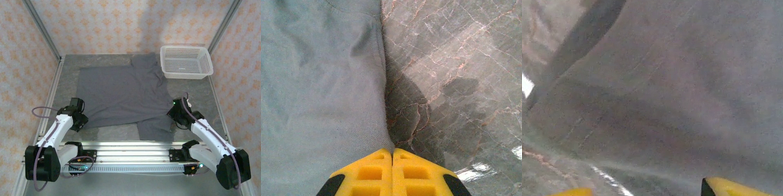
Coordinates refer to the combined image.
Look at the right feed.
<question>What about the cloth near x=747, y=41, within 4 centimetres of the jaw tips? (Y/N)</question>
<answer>N</answer>
